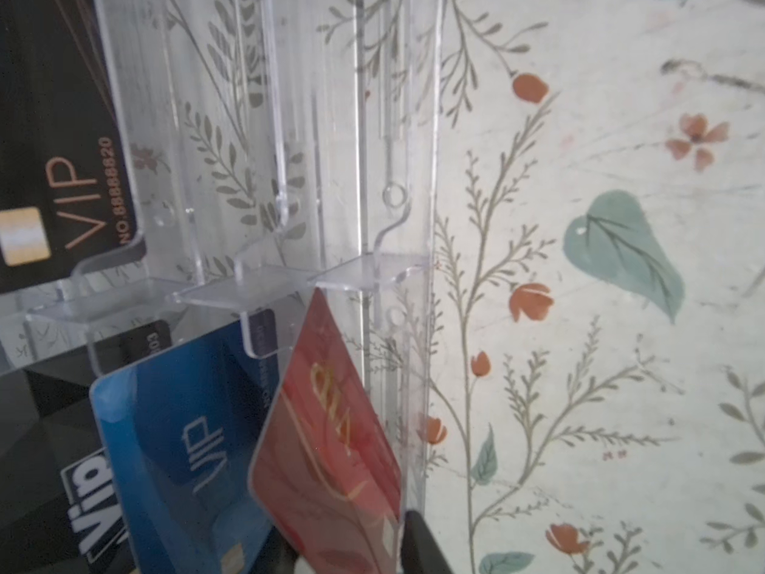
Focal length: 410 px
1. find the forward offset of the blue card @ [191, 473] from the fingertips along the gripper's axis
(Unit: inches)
0.6 inches
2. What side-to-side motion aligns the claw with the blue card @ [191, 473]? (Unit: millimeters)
left by 41 millimeters
